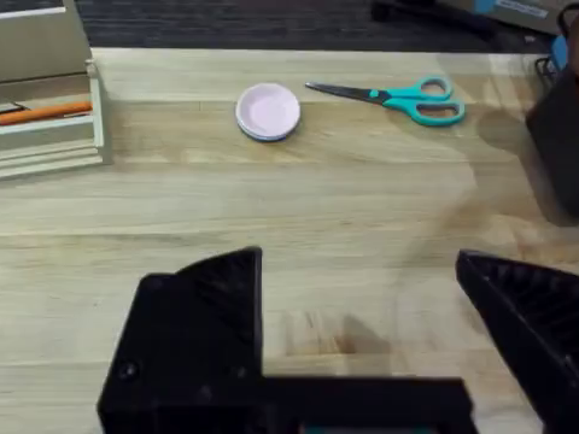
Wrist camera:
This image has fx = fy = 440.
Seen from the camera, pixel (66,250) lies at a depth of 47.4 centimetres.
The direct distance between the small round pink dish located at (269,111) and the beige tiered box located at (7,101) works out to 32.5 centimetres.
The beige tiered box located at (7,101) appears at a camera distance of 52.5 centimetres.
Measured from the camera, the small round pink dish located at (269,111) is 56.7 centimetres away.
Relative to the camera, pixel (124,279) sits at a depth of 46.8 centimetres.
